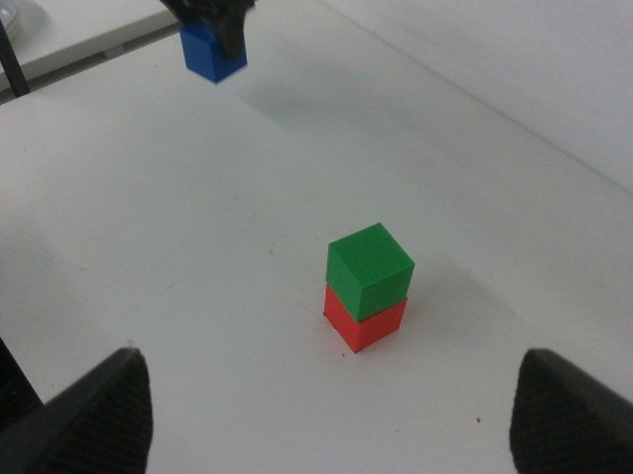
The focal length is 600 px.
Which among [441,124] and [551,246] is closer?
[551,246]

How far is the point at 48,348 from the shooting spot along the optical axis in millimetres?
517

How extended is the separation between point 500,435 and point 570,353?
11.0 cm

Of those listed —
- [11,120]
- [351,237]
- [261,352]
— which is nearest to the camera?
[351,237]

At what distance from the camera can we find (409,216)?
2.080 ft

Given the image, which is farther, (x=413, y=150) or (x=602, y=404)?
(x=413, y=150)

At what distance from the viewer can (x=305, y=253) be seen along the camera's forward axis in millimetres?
596

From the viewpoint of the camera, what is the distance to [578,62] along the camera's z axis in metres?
0.63

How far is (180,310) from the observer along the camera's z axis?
54.7 cm

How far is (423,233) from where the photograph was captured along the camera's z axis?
0.62 metres

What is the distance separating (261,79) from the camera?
761 mm

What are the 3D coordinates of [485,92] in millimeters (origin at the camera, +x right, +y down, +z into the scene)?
(209, -179, 747)

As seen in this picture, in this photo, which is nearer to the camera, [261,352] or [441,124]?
[261,352]

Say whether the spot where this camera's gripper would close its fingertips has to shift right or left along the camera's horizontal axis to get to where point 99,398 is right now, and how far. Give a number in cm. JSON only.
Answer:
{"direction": "left", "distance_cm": 3.7}

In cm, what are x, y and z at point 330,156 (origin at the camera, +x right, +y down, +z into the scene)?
(1.6, -9.3, 68.3)

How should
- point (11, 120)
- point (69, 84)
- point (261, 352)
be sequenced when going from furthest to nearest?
1. point (69, 84)
2. point (11, 120)
3. point (261, 352)

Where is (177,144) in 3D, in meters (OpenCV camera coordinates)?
(-0.160, -0.107, 0.680)

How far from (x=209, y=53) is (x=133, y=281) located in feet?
0.84

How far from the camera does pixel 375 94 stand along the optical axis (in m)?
0.76

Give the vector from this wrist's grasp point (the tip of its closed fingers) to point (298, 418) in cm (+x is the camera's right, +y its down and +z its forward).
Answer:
(-1.8, 11.8, 37.3)

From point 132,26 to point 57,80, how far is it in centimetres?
12.9

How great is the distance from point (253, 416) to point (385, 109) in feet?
1.36

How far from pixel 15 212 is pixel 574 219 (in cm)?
58.5

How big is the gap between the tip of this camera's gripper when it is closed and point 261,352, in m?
0.42

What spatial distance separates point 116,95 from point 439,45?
41.0 cm

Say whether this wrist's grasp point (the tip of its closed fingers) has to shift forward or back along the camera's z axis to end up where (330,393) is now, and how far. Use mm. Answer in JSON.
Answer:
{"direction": "forward", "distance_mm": 388}

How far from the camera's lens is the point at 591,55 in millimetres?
619
